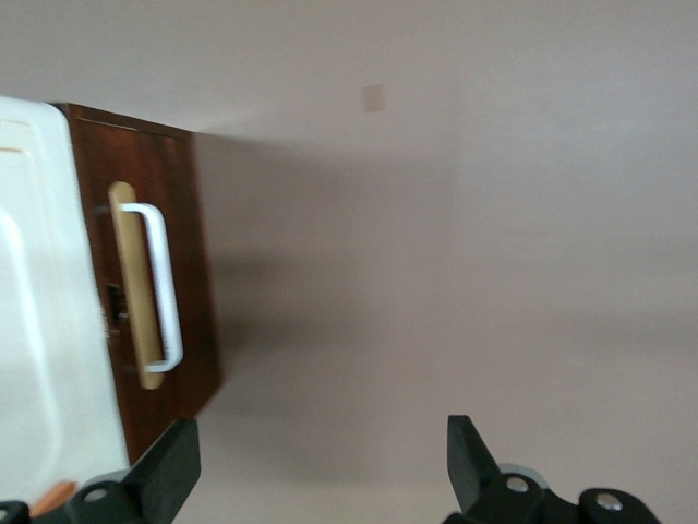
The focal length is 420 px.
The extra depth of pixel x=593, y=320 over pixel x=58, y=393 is 20 centimeters.
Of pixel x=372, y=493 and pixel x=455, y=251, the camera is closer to pixel x=455, y=251.
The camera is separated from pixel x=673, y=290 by 50 centimeters.
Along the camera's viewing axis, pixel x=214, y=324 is 57 centimeters out.
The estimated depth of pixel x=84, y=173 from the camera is 35 centimeters.
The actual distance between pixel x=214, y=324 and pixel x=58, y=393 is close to 25 centimeters.
